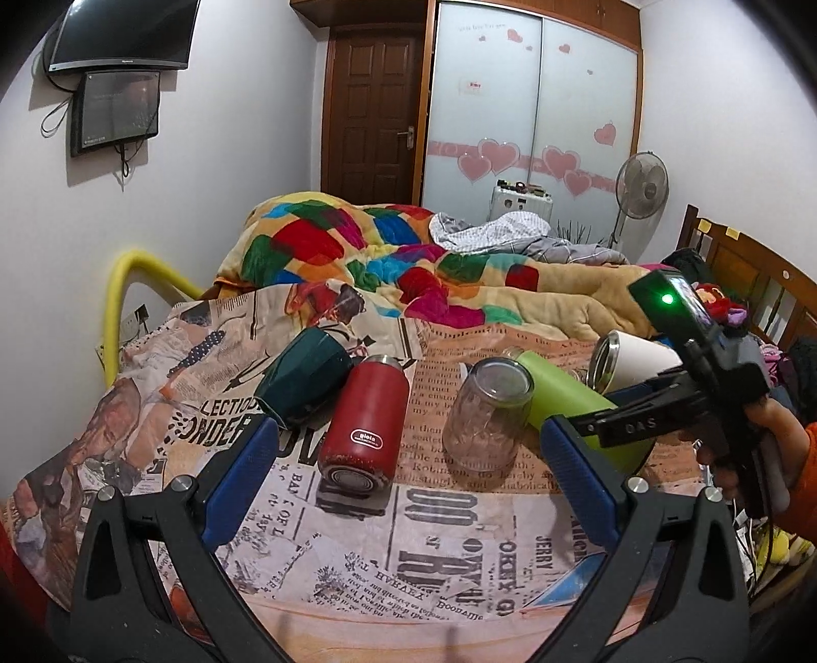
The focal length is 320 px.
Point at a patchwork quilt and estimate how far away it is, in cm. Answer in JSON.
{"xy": [358, 245], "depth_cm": 81.8}
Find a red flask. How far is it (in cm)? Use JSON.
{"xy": [368, 418], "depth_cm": 23.1}
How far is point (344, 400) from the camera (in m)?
0.249
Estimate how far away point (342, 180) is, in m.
2.566
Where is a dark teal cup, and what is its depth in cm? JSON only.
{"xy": [302, 378], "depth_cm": 26.6}
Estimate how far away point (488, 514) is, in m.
0.218
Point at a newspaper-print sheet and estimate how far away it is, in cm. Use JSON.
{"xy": [460, 571], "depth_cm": 17.7}
